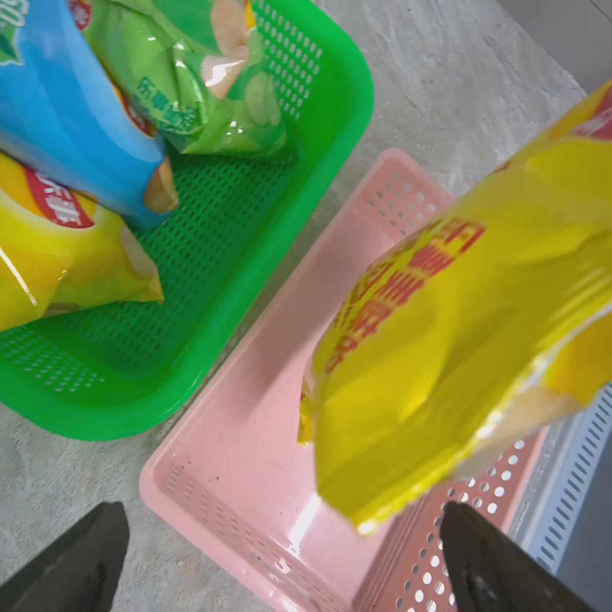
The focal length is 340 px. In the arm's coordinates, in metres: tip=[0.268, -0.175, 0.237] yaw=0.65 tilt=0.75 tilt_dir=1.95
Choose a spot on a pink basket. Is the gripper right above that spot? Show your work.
Pink basket: pixel (229, 479)
Where the gripper would land: (228, 442)
Gap right in the picture ≈ 0.002 m
Gap up in the picture ≈ -0.029 m
Picture right, in the arm's axes = (cos(yaw), sin(yaw)) = (cos(0.65), sin(0.65)) = (0.796, 0.605)
Picture up, in the arm's axes = (-sin(yaw), cos(yaw)) = (-0.605, 0.796)
Move = gap right · picture right + gap up · picture up = 0.002 · (0.796, 0.605) + (-0.029) · (-0.605, 0.796) = (0.019, -0.022) m
New position = tip + move = (0.268, -0.175) + (0.019, -0.022) = (0.287, -0.197) m
Length of the move = √(0.019² + (-0.022)²) = 0.029 m
Lined up (within 0.02 m)? 0.029 ≥ 0.02, so no
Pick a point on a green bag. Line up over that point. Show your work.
Green bag: pixel (181, 52)
Where the gripper would land: (228, 442)
Gap right in the picture ≈ -0.047 m
Gap up in the picture ≈ 0.219 m
Picture right, in the arm's axes = (cos(yaw), sin(yaw)) = (cos(0.65), sin(0.65)) = (0.796, 0.605)
Picture up, in the arm's axes = (-sin(yaw), cos(yaw)) = (-0.605, 0.796)
Move = gap right · picture right + gap up · picture up = -0.047 · (0.796, 0.605) + 0.219 · (-0.605, 0.796) = (-0.170, 0.146) m
New position = tip + move = (0.268, -0.175) + (-0.170, 0.146) = (0.098, -0.029) m
Length of the move = √((-0.170)² + 0.146²) = 0.224 m
Already lined up (within 0.02 m)? 0.224 ≥ 0.02, so no
